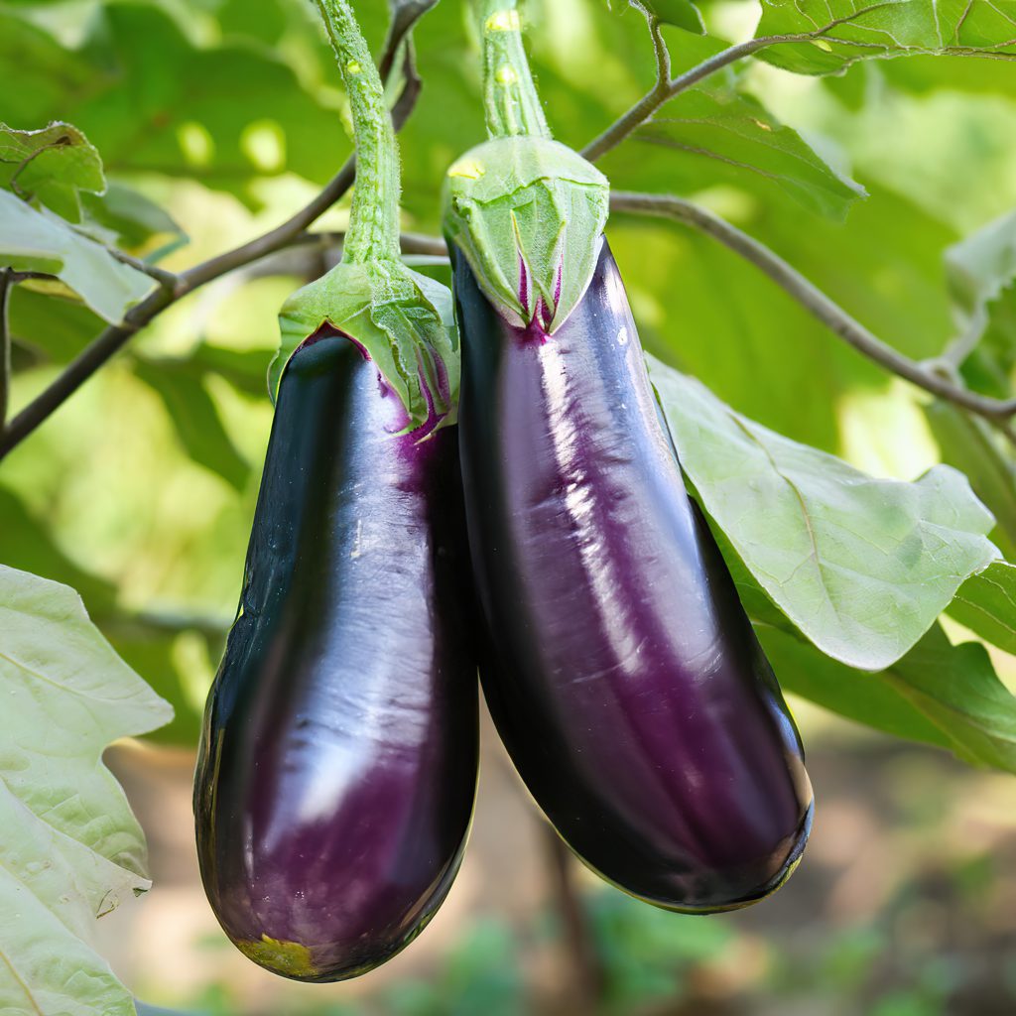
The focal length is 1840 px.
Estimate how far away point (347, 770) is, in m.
0.44
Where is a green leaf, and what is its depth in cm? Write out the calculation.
Location: (829, 528)
Endpoints: (652, 379), (945, 604)
Size in pixels = √((945 - 652)² + (604 - 379)²) = 369 px
Physical size ≈ 9.9 cm
Distance from the camera = focal length · physical size / size in pixels = 1840 · 9.9 / 369 = 49.4 cm
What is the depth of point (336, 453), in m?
0.47
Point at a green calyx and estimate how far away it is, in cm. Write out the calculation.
Location: (527, 225)
Endpoints: (507, 138), (554, 329)
Size in pixels = √((554 - 507)² + (329 - 138)²) = 197 px
Physical size ≈ 5.1 cm
Distance from the camera = focal length · physical size / size in pixels = 1840 · 5.1 / 197 = 47.6 cm
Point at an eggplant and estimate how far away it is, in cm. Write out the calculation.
Location: (617, 615)
Endpoints: (459, 254), (713, 909)
Size in pixels = √((713 - 459)² + (909 - 254)²) = 703 px
Physical size ≈ 17.2 cm
Distance from the camera = focal length · physical size / size in pixels = 1840 · 17.2 / 703 = 45.0 cm
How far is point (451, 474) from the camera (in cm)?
48.1
